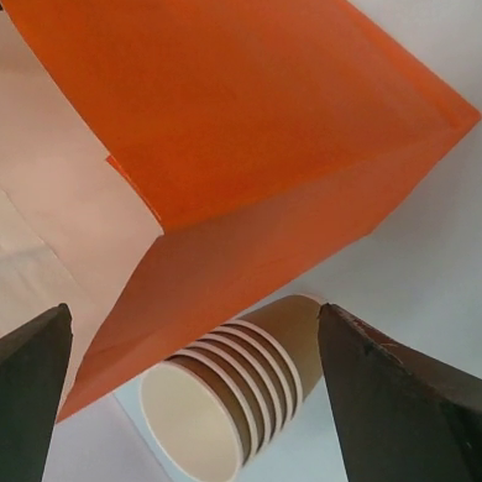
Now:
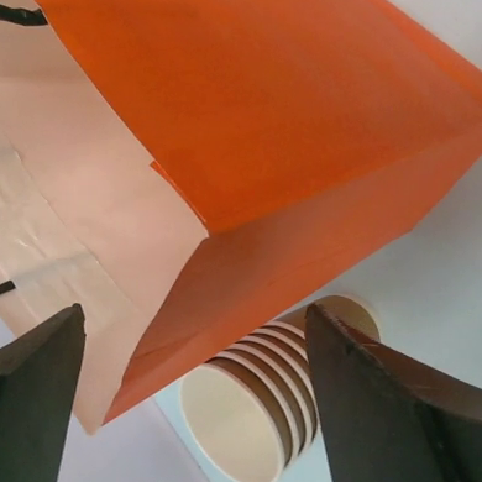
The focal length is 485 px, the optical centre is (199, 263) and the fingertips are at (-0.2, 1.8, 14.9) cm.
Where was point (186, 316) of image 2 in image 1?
[143, 313]
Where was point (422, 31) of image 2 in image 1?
[386, 37]
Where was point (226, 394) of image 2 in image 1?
[186, 392]
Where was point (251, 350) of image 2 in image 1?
[212, 348]
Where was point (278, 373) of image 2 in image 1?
[239, 372]
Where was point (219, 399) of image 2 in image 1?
[179, 397]
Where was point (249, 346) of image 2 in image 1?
[209, 344]
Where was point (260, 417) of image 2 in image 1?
[219, 415]
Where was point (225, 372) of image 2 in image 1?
[185, 370]
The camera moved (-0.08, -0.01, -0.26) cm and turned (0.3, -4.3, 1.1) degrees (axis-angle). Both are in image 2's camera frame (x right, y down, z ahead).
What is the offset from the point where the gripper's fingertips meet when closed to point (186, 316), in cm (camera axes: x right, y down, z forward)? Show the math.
In image 1: (143, 313)
Lens distortion: small
Corrected for the turn = (143, 313) rotated by (-0.3, 4.3, -1.1) degrees = (181, 316)
Shift in x = 181 − 186 = -5 px, too small to triangulate
Estimated depth ≈ 14.8 cm
Right of the camera = (x − centre x) × depth / focal length = (186 − 199) × 14.8 / 485 = -0.4 cm
Down from the camera = (y − centre y) × depth / focal length = (316 − 263) × 14.8 / 485 = 1.6 cm
From the fingertips = (right, down, depth) − fingertips = (-0.4, 1.6, 14.8) − (-0.2, 1.8, 14.9) = (-0.2, -0.2, -0.1) cm
Between the fingers? yes
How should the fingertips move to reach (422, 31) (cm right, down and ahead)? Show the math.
In image 1: (386, 37)
Lens distortion: small
Corrected for the turn = (386, 37) rotated by (-0.3, 4.3, -1.1) degrees = (424, 29)
Shift in x = 424 − 422 = 2 px, too small to triangulate
Estimated depth ≈ 27.7 cm
Right of the camera ≈ 12.9 cm
Down from the camera ≈ -13.4 cm
From the fingertips = (right, down, depth) − fingertips = (12.9, -13.4, 27.7) − (-0.2, 1.8, 14.9) = (13.1, -15.2, 12.8) cm
Between the fingers? no
